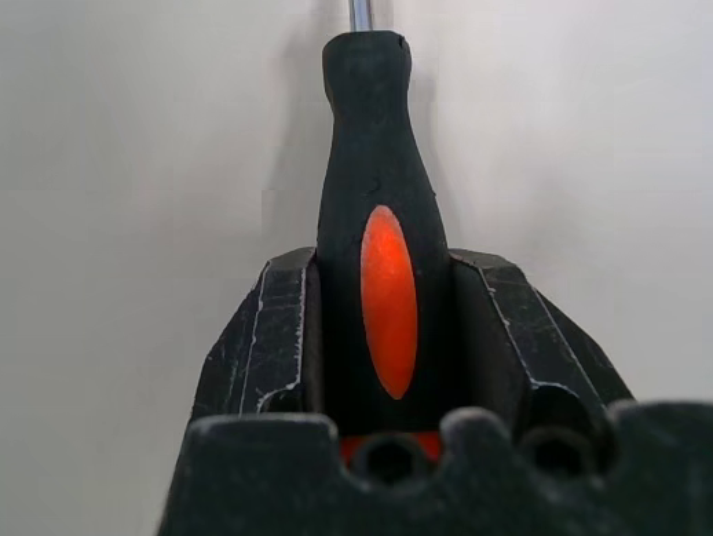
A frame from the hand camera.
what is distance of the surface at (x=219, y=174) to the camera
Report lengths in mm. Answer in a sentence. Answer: The distance between the lens and the surface at (x=219, y=174) is 111 mm.
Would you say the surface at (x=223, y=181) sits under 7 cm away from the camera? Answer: no
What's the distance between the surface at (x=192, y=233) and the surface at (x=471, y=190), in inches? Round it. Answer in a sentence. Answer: A straight line from the surface at (x=192, y=233) to the surface at (x=471, y=190) would be 2 in long.
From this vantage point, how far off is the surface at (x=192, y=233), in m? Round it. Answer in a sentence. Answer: In this image, the depth of the surface at (x=192, y=233) is roughly 0.11 m.
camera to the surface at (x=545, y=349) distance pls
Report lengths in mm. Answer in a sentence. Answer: Measured from the camera, the surface at (x=545, y=349) is 66 mm away.
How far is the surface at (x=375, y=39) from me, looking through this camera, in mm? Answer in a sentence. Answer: From where the picture was taken, the surface at (x=375, y=39) is about 110 mm away.
